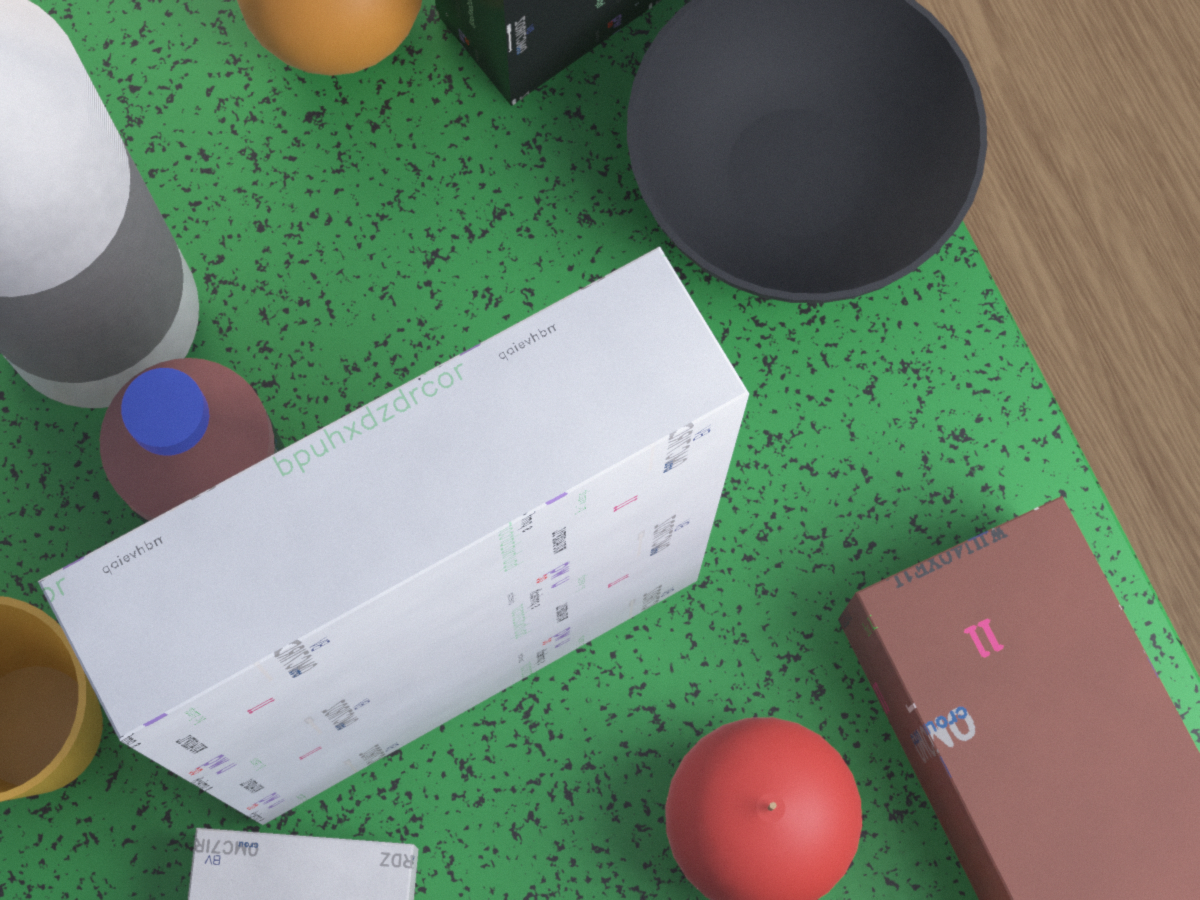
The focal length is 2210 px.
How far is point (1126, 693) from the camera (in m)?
0.873
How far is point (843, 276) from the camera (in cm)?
96.3
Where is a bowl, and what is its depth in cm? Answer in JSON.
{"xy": [807, 142], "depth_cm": 99.4}
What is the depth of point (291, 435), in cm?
96.2
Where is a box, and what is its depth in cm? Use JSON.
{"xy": [415, 548], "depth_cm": 64.6}
